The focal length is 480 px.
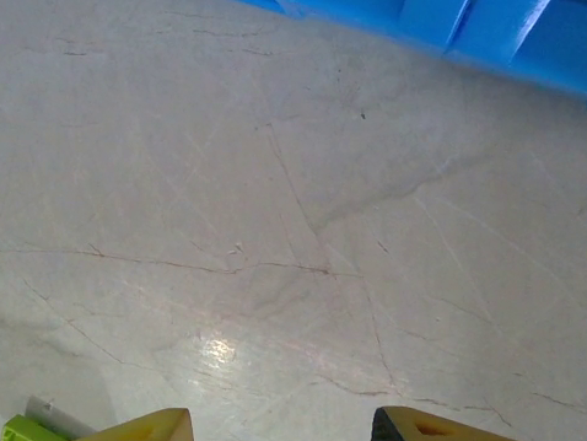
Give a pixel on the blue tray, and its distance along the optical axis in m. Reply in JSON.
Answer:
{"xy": [478, 6], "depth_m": 0.099}

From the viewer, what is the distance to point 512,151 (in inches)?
6.33

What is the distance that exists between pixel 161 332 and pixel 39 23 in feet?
0.431

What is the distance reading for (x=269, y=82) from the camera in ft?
0.564

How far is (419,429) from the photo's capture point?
7.9cm

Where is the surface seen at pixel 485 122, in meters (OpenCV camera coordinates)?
(0.062, -0.032, 0.160)

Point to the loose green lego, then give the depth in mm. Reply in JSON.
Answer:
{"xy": [21, 436], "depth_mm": 218}

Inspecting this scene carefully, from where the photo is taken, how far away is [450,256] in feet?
0.565

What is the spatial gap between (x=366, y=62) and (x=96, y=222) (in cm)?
12.4

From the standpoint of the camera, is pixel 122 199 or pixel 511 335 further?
pixel 122 199

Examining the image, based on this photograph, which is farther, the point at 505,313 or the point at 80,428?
the point at 80,428

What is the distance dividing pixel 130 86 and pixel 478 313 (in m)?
0.154

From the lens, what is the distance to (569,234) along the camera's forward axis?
0.534 feet

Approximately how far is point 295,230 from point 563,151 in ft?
0.303

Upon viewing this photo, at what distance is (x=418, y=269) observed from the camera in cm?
17.6

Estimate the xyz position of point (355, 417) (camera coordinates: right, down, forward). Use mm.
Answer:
(26, 81, 195)

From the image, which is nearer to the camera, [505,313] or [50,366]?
[505,313]

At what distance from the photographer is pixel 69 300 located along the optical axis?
0.212 m

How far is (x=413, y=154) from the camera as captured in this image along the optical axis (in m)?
0.167
